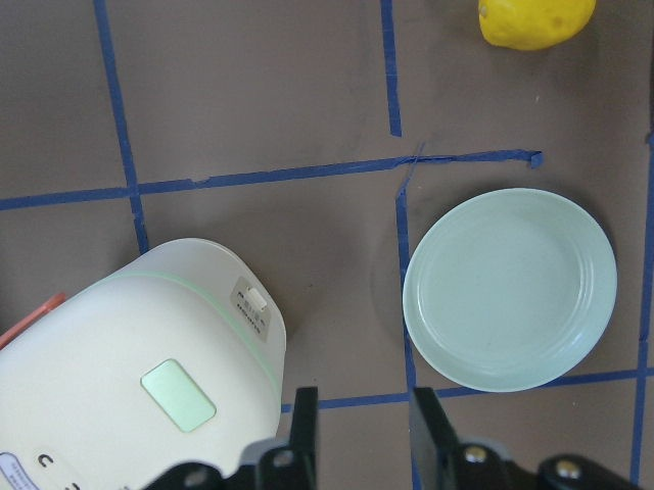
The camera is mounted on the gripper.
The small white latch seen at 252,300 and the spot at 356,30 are 246 millimetres apart.
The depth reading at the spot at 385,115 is 423 millimetres.
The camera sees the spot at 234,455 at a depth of 292 millimetres.
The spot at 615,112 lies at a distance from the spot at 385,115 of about 210 millimetres.
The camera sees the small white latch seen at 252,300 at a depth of 375 millimetres.
